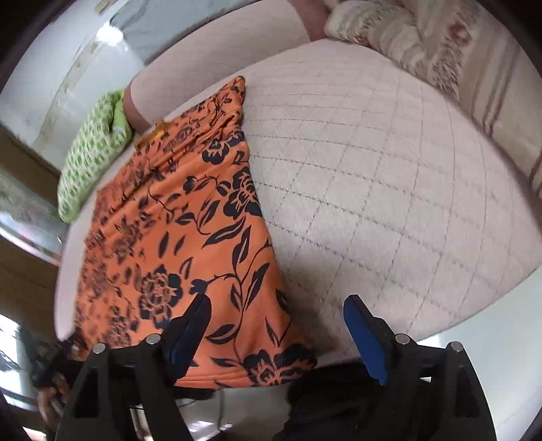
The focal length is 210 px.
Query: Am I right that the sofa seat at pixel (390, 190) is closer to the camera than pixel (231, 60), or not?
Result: Yep.
